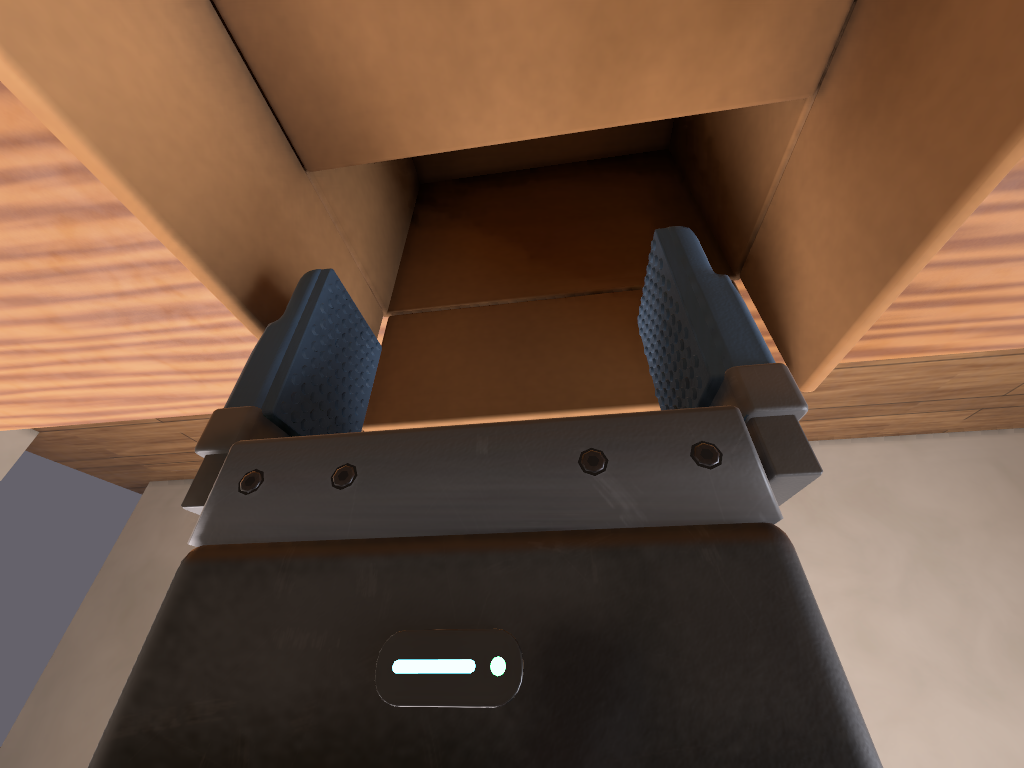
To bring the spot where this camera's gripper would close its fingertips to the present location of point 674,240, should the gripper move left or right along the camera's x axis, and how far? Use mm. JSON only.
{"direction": "right", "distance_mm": 48}

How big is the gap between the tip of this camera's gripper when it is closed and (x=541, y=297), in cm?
9.2

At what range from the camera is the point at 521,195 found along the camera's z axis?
27.8 cm

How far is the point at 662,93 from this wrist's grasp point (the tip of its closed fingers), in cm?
9.3

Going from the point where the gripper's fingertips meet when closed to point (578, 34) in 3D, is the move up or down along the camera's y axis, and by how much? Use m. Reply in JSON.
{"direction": "up", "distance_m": 0.082}

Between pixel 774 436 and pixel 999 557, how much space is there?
120.73 inches

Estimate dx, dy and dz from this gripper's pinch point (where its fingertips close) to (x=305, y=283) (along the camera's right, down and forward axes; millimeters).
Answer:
(-56, -1, -15)

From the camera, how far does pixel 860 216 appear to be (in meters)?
0.122

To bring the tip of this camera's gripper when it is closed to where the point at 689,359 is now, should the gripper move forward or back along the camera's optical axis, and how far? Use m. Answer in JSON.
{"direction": "back", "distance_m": 0.039}

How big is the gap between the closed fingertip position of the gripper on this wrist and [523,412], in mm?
63

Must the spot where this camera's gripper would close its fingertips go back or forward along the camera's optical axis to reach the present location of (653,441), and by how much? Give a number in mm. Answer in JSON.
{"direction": "back", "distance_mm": 64}

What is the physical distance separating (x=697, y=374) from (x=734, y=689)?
2.24 inches

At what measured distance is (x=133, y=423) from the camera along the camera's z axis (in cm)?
212.0

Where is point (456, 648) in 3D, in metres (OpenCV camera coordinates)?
(-0.007, 0.034, 0.050)

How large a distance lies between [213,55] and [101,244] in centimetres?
37.7

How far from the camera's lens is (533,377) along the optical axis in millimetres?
184

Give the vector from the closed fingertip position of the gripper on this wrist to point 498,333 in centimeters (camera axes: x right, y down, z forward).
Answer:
(-0.2, 0.2, 7.6)

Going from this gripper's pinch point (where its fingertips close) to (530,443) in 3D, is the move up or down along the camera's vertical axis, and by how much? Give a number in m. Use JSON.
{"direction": "down", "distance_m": 0.039}

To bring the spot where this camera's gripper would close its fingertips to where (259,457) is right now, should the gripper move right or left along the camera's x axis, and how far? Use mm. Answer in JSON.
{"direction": "left", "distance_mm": 43}

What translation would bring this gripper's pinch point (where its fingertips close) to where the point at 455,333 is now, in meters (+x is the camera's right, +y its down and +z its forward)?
(-0.026, 0.002, 0.080)
